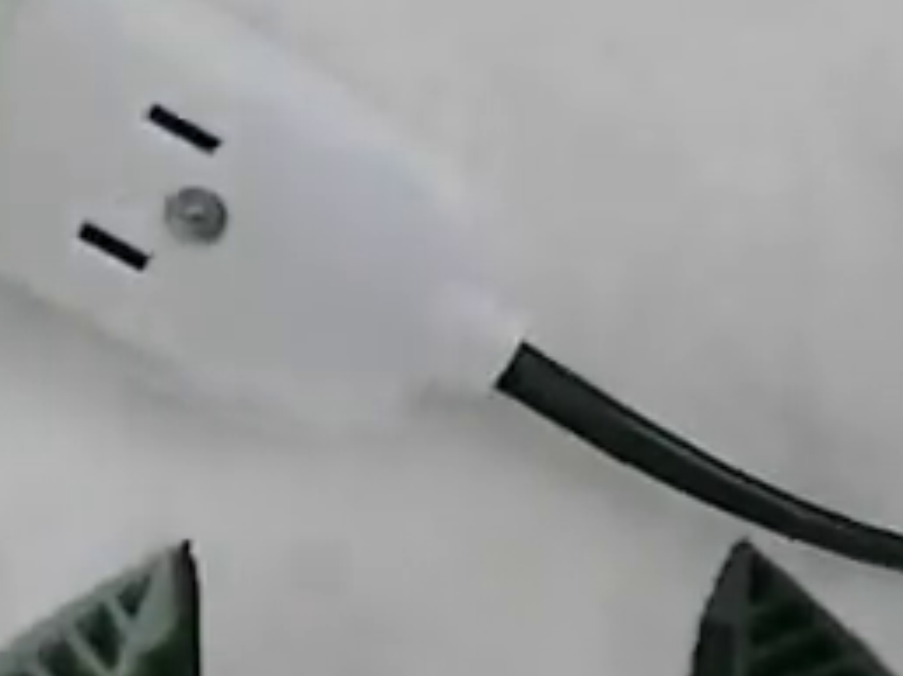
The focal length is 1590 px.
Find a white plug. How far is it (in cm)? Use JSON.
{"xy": [117, 148], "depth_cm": 12.2}
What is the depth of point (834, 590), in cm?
15.4
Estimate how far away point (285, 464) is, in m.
0.148
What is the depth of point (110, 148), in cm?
12.2
